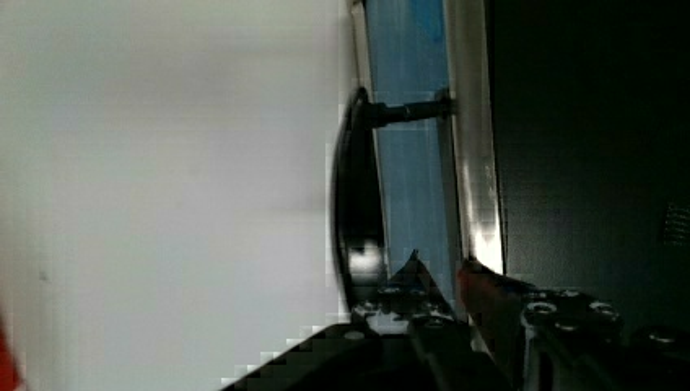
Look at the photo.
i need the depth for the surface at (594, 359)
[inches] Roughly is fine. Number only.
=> 4
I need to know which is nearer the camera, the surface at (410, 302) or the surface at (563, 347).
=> surface at (563, 347)
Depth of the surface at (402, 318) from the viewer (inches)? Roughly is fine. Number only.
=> 5
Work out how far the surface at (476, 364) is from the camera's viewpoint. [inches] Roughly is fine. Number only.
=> 3
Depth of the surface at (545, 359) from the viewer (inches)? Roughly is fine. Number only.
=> 4
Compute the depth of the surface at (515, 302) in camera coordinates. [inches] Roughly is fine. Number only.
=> 5
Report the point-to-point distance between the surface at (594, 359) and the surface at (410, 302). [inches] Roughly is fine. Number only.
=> 2
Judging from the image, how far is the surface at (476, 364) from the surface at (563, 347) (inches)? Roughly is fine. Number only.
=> 1
